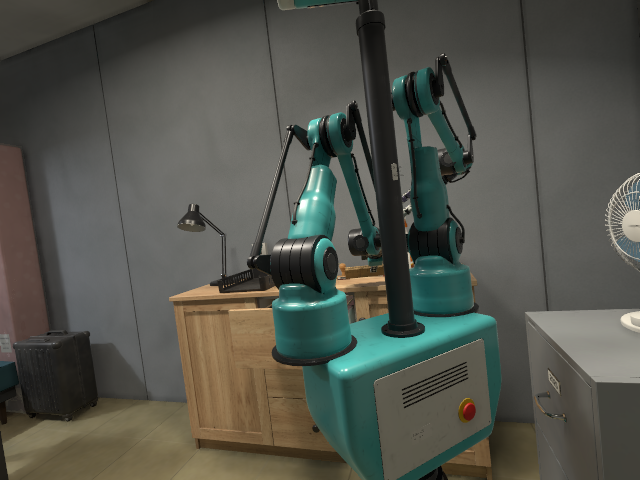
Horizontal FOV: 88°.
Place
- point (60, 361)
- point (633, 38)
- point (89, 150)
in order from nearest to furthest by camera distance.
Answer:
point (633, 38)
point (60, 361)
point (89, 150)

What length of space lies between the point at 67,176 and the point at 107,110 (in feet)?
1.899

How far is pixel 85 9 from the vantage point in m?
2.049

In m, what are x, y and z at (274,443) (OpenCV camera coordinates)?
(-0.212, 0.947, 1.551)

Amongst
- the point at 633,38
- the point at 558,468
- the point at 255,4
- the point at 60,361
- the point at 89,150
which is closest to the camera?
the point at 558,468

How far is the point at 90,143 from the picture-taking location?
7.470ft

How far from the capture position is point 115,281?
7.578ft

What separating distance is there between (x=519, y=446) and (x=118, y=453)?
196.9 centimetres

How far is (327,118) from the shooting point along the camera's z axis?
2.644 feet

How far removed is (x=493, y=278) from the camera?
1604 mm

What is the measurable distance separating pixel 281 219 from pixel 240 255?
0.346 meters

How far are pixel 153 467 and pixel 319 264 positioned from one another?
1.667 m

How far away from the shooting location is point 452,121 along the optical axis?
1.602 m

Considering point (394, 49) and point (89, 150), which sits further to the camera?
point (89, 150)

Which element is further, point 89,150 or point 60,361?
point 89,150

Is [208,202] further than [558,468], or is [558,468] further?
[208,202]

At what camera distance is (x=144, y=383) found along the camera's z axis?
7.567 feet

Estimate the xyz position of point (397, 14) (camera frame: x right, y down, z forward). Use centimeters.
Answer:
(38.0, -110.7, 163.6)

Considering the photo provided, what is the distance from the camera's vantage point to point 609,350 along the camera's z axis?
0.757m

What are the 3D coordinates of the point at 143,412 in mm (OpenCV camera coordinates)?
(-1139, 1113, 2151)

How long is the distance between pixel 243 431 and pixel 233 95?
1.793 m

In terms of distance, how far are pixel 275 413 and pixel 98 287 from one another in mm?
1660

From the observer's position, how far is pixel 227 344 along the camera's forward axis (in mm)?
1593
